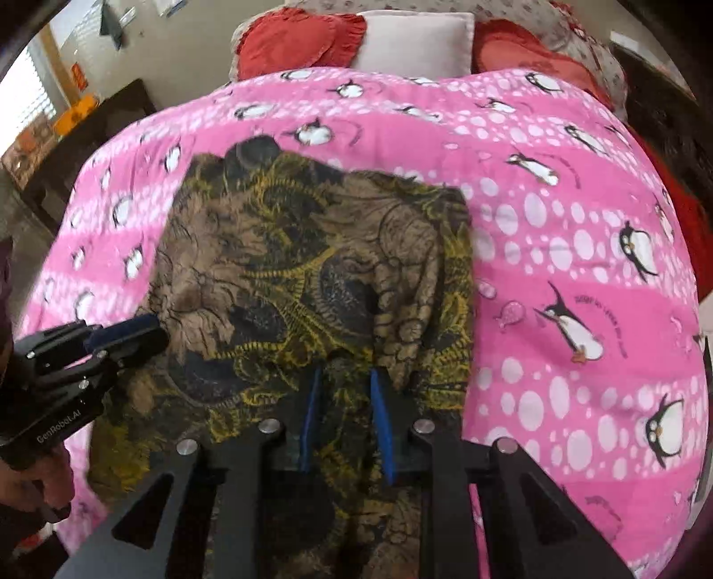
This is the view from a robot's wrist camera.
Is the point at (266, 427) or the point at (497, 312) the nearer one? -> Going with the point at (266, 427).
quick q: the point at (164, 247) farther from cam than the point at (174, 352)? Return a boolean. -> True
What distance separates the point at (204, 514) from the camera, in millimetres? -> Approximately 50 mm.
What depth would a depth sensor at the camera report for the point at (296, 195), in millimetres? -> Depth: 158 mm.
